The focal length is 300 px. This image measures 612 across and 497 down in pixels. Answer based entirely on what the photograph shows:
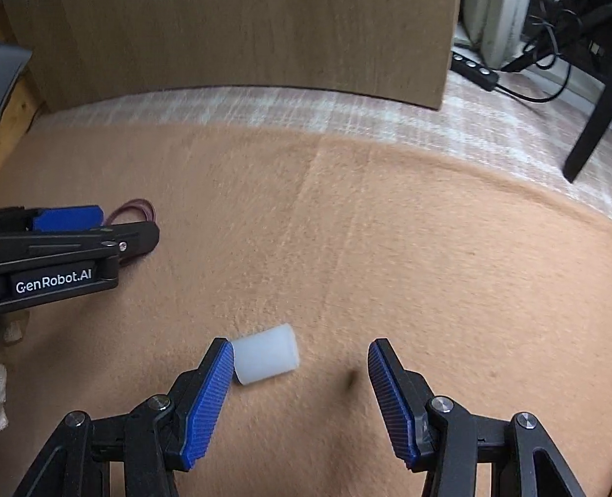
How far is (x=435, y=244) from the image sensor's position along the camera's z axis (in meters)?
0.141

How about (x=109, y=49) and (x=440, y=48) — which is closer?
(x=440, y=48)

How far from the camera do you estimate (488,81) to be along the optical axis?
18.5 centimetres

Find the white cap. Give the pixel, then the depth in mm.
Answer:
(265, 361), 120 mm

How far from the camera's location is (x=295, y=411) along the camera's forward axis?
0.117 meters

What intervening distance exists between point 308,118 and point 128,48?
7.74 inches

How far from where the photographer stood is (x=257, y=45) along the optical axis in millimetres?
188

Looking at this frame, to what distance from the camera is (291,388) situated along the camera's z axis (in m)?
0.122

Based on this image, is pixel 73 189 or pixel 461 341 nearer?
pixel 461 341

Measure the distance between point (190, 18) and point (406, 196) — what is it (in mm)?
211

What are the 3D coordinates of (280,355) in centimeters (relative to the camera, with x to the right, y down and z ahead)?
(-1.1, 4.5, 12.1)

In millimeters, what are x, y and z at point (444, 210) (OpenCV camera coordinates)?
(75, -21, 148)

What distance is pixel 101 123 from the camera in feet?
0.794

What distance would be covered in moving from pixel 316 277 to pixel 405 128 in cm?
11.6

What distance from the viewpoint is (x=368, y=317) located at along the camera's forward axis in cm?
13.1

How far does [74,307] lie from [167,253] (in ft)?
0.272

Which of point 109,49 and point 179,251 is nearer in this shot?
point 179,251

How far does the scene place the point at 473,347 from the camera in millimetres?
118
